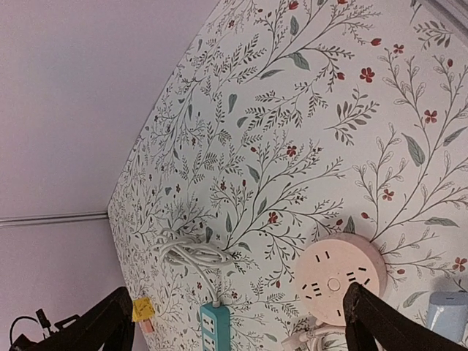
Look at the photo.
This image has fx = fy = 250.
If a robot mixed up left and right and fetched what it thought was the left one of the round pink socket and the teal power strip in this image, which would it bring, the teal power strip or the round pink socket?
the round pink socket
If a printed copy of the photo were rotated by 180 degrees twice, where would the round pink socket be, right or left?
right
